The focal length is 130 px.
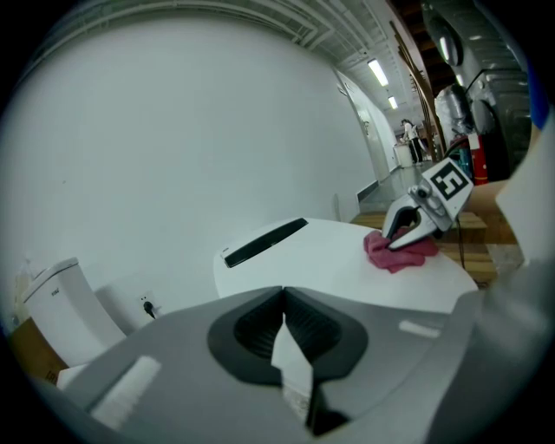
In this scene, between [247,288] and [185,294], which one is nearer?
[247,288]

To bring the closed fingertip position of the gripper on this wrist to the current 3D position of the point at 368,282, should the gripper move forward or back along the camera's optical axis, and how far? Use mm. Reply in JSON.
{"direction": "forward", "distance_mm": 68}

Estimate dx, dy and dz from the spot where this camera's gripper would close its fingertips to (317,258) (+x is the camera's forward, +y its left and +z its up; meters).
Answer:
(0.160, -0.072, -0.028)

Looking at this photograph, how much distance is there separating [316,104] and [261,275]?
4.599 ft

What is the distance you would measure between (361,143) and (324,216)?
1.373 m

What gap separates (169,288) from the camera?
39.1 centimetres

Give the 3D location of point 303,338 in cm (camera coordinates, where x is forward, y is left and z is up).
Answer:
(7.5, -1.7, -8.6)

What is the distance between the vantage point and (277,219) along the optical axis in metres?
0.681

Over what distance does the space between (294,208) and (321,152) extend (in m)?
0.540

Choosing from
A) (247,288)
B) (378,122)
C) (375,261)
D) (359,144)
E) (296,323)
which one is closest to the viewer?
(296,323)

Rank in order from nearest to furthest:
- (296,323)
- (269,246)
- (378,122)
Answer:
(296,323) → (269,246) → (378,122)

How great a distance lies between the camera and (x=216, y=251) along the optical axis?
0.508m

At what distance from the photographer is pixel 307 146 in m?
0.830

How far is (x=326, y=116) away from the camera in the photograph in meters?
1.006

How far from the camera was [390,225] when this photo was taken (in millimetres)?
196

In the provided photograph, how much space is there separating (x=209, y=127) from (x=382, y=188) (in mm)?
1958

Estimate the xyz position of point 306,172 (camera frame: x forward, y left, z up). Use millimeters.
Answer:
(811, -169, 318)

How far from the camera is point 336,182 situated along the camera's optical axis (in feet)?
3.292

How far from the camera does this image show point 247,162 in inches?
23.24

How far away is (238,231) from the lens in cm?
56.2

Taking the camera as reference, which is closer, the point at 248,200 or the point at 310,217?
the point at 248,200

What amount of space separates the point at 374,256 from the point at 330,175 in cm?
91.5

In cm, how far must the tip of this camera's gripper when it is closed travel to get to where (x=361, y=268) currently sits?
17.5

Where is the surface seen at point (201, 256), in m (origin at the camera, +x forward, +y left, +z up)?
(0.474, 0.319, -0.143)

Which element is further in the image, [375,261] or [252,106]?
[252,106]

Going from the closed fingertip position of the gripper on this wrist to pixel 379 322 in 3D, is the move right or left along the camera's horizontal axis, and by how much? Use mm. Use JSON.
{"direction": "right", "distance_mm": 37}

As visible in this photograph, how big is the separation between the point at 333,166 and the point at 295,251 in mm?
950
